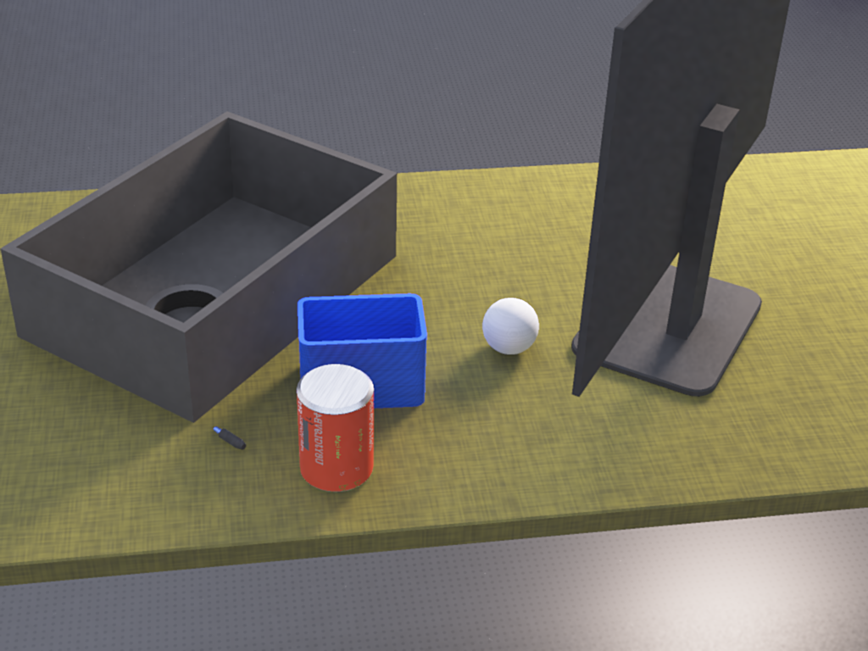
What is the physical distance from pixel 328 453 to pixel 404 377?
154 millimetres

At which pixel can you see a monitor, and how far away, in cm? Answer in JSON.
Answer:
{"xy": [674, 190], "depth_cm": 140.4}

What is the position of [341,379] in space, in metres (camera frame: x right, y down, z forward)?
(-0.090, 0.052, 1.337)

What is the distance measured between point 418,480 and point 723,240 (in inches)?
23.43

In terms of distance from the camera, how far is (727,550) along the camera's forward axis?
2.174 metres

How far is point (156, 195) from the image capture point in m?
1.659

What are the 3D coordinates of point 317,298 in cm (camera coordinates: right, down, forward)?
(-12.5, -2.9, 147.7)

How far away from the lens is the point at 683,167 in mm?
1411

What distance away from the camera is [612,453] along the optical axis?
142.7 cm

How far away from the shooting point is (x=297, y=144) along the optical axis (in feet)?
5.520

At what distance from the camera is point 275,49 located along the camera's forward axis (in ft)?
11.622

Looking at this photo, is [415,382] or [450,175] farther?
[450,175]

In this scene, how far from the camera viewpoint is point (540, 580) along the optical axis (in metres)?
2.113

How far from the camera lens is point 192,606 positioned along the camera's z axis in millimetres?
2051

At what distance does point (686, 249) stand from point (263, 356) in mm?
479

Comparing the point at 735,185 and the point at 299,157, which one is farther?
the point at 735,185

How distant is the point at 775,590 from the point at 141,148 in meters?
1.758

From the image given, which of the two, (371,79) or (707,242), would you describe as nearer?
(707,242)

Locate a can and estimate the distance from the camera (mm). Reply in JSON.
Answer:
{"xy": [336, 427], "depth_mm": 1312}
